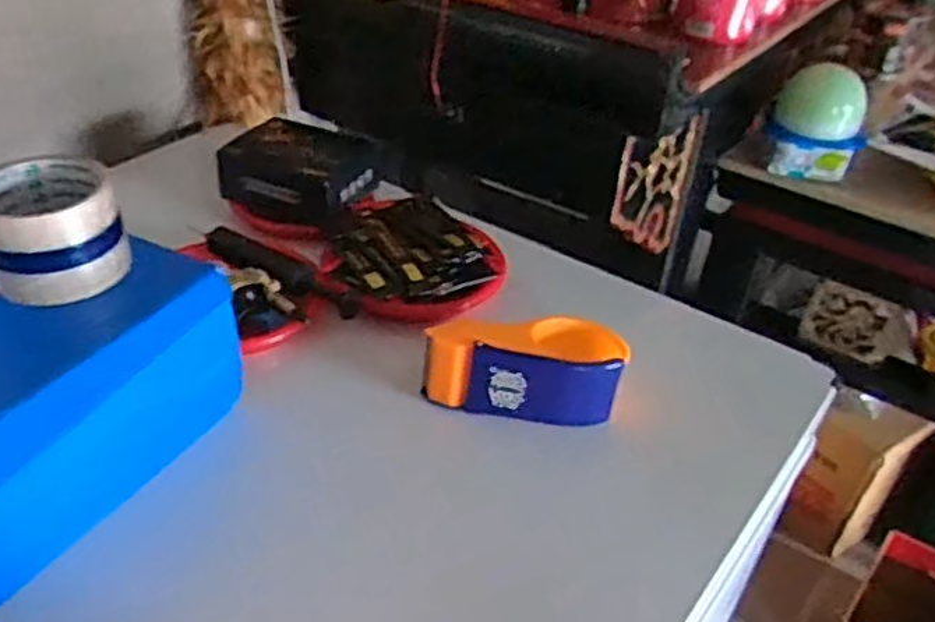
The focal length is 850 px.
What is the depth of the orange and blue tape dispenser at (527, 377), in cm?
65.5
